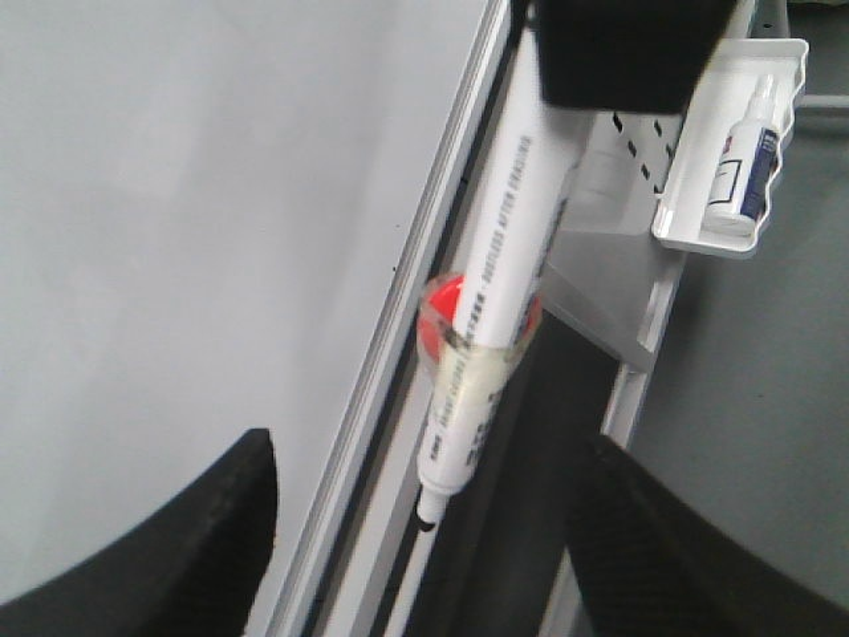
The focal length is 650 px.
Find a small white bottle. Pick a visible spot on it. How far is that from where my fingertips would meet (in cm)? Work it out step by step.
Where the fingertips would meet: pixel (423, 477), depth ≈ 11.6 cm
Small white bottle: pixel (747, 162), depth ≈ 55.0 cm
Ahead = object depth - fingertip depth = 55.0 - 11.6 = 43.4 cm
Right of the fingertips ≈ 26.9 cm
Down from the fingertips ≈ -14.1 cm
Distance = √(ahead² + right² + down²) = √(43.4² + 26.9² + (-14.1)²) = 53.0 cm
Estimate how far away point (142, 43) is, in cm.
18.0
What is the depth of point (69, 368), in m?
0.181
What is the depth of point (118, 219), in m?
0.184
